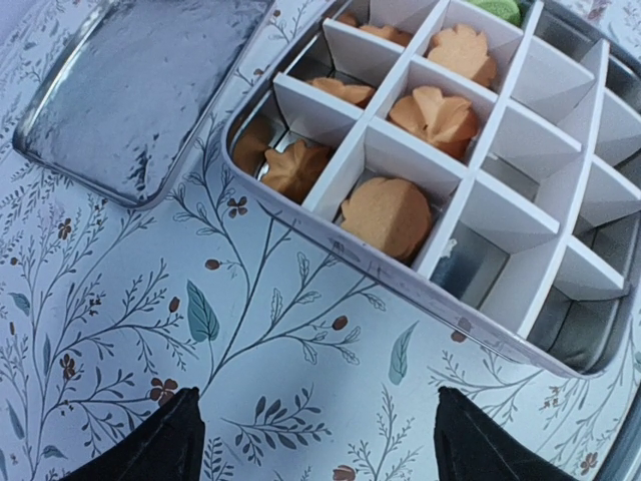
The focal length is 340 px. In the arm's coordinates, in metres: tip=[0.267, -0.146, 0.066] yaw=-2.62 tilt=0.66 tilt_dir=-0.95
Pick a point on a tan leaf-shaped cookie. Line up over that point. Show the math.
Tan leaf-shaped cookie: at (459, 49)
Going straight down, the gripper lands at: (329, 370)
Offset right in the image ≈ 0.069 m
Offset up in the image ≈ 0.152 m
Image right, in the arm's axes = (cos(yaw), sin(yaw)) = (cos(-2.62), sin(-2.62)) = (-0.867, -0.498)
Image up, in the arm's axes = (-sin(yaw), cos(yaw)) = (0.498, -0.867)
Move = offset right × image right + offset up × image up = 0.069 × (-0.867, -0.498) + 0.152 × (0.498, -0.867) = (0.016, -0.166) m
New position = tip + move = (0.267, -0.146) + (0.016, -0.166) = (0.283, -0.312) m
Distance to move = √(0.016² + (-0.166)²) = 0.167 m
Already lined up (within 0.02 m)? 0.167 ≥ 0.02, so no
